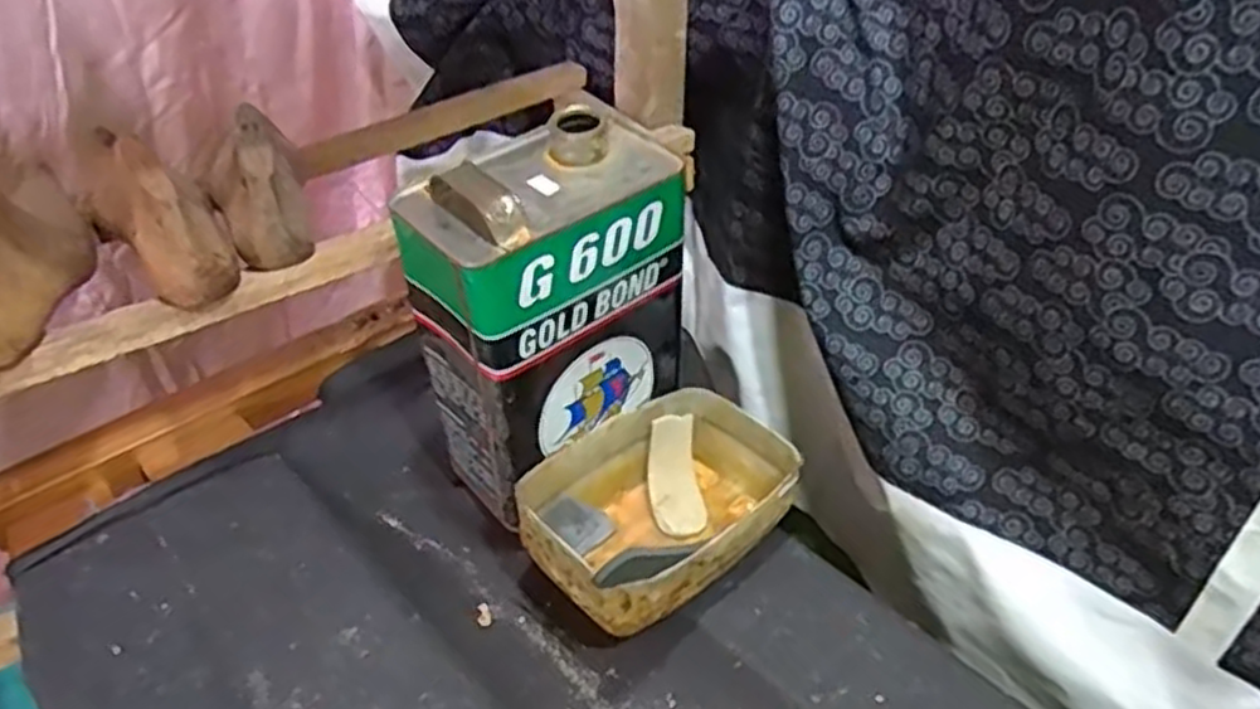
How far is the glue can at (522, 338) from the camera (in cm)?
60.6
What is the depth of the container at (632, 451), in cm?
61.2
